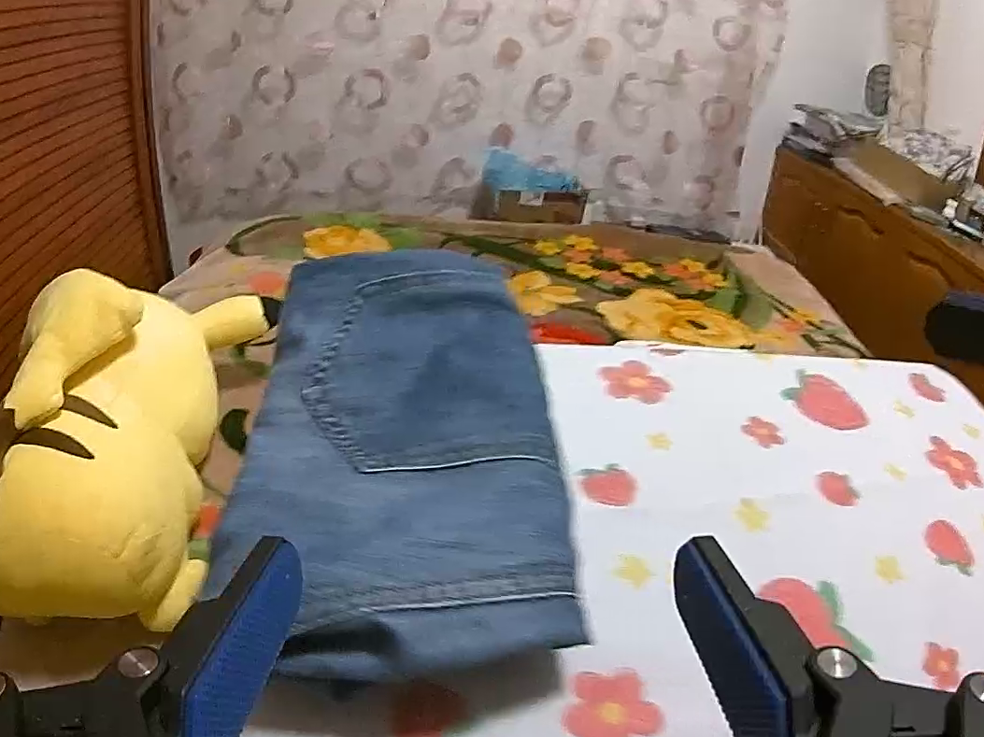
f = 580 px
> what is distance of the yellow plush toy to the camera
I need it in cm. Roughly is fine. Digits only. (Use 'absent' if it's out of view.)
39
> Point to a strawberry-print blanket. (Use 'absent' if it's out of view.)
(829, 522)
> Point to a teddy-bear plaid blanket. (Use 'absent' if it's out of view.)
absent
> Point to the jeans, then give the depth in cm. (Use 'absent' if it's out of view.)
(399, 466), 27cm
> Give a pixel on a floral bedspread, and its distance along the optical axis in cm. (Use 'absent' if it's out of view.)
(651, 289), 118cm
